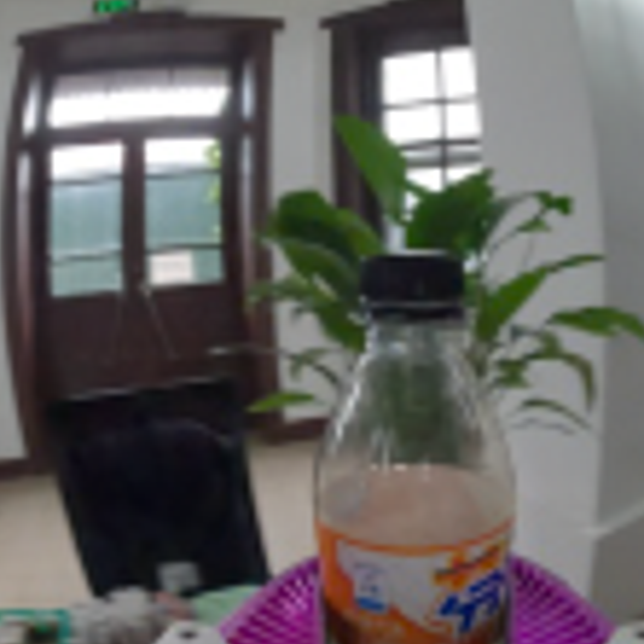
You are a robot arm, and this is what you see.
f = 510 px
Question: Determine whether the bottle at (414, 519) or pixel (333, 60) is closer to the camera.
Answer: The bottle at (414, 519)

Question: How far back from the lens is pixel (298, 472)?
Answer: ~2.83m

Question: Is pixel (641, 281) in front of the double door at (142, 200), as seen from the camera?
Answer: Yes

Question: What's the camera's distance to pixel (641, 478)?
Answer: ~1.12m

